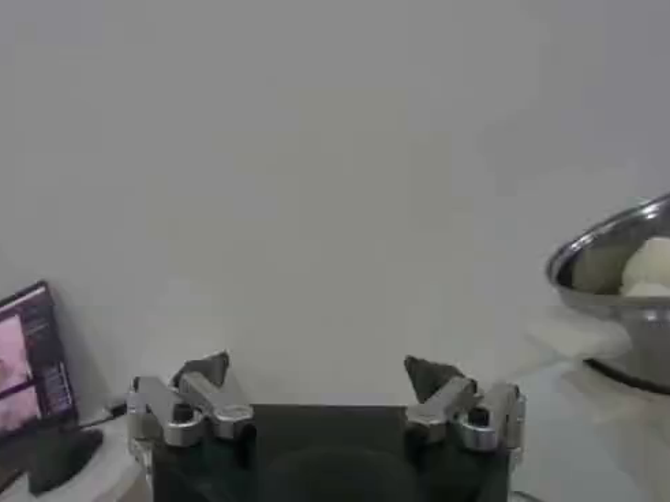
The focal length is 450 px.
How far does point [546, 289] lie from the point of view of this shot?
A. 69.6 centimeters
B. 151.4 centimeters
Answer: A. 69.6 centimeters
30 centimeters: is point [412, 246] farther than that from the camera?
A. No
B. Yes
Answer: B. Yes
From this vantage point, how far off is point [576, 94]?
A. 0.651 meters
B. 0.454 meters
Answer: A. 0.651 meters
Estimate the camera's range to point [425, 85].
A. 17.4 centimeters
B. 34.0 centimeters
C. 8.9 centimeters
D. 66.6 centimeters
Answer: D. 66.6 centimeters
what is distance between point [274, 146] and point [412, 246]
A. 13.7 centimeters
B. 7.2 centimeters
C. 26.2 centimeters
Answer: C. 26.2 centimeters
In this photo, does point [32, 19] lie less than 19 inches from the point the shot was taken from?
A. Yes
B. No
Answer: B. No
